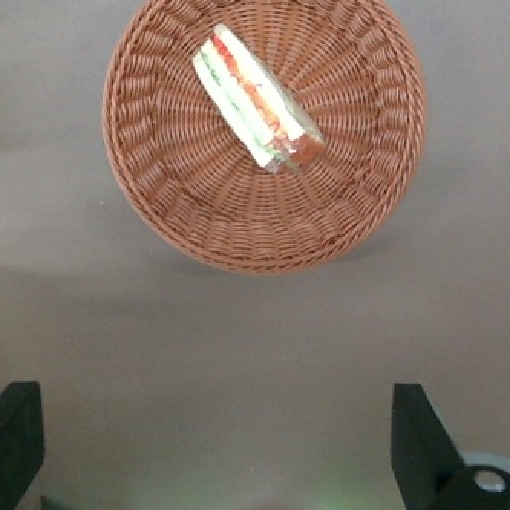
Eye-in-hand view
**Stitching this image onto the right end of a panorama, would the basket seen at column 155, row 156 sit nearer the stitch line than the far edge?**
yes

**To centre the basket seen at column 155, row 156 by trimming the frame, which side should I trim, right or left?**
right

